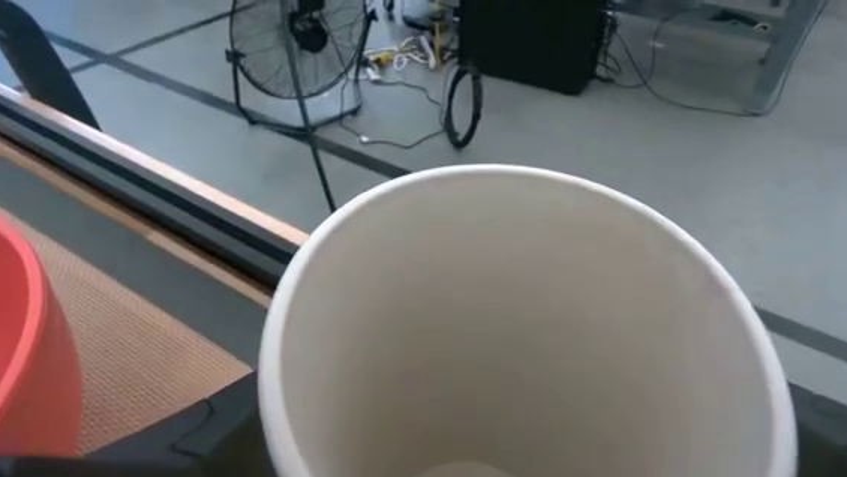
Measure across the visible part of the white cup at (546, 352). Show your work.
Physical size ≈ 7.8 cm
Endpoints: (261, 352), (775, 352)
Size in the image = 775 - 261 = 514 px
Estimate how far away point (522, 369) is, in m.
0.132
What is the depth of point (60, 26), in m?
2.599
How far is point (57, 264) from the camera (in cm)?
23.7
